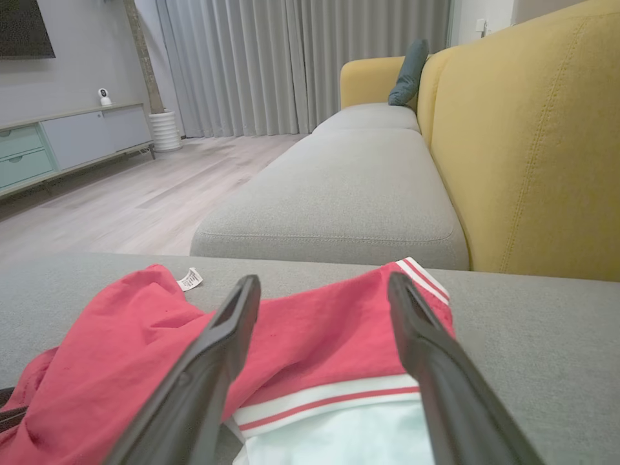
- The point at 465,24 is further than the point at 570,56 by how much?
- 1.92 metres
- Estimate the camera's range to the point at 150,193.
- 2.12 metres
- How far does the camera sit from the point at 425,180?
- 0.80 metres
